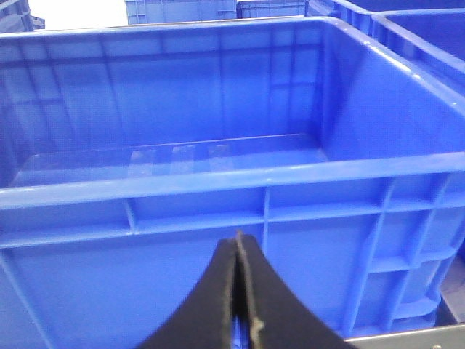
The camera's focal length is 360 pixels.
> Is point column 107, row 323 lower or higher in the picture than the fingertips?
Point column 107, row 323 is lower in the picture.
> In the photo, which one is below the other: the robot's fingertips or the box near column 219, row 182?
In the photo, the robot's fingertips are below the box near column 219, row 182.
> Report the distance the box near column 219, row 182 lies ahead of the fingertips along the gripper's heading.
The box near column 219, row 182 is 2.3 inches ahead.
